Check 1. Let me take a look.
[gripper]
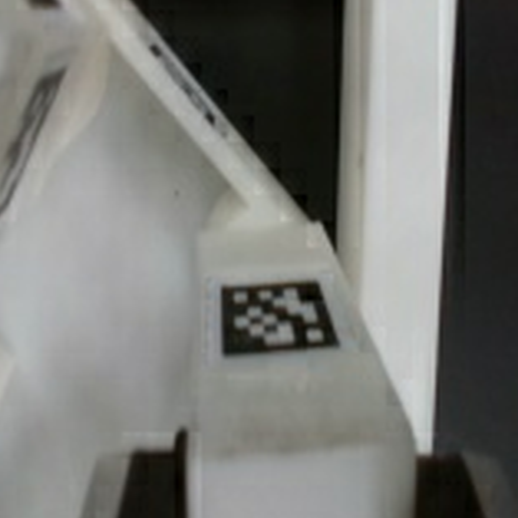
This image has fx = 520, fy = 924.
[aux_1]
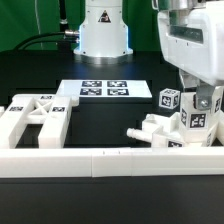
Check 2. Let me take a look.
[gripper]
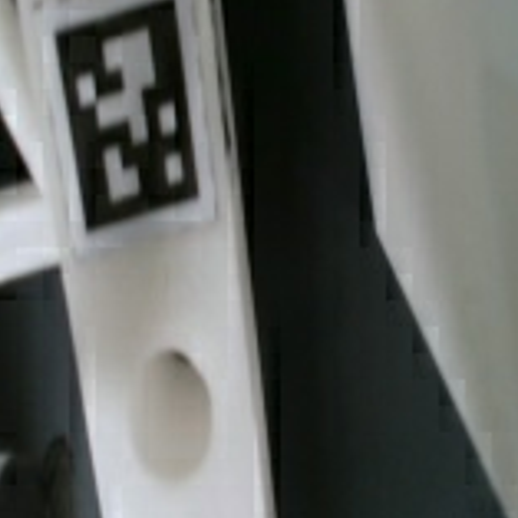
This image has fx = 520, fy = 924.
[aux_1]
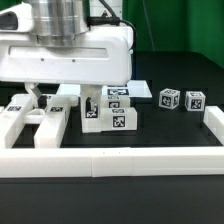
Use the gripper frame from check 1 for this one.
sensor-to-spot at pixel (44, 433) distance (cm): 16.2
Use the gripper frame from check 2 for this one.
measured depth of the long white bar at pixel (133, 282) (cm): 9.4
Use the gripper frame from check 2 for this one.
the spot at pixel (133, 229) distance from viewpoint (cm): 9.2
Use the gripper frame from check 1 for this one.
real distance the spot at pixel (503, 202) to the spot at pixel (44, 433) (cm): 14.8
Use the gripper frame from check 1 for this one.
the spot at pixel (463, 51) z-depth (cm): 15.5
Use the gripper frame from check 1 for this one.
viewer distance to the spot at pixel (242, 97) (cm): 15.2
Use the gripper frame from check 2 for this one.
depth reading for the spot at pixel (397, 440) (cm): 13.2
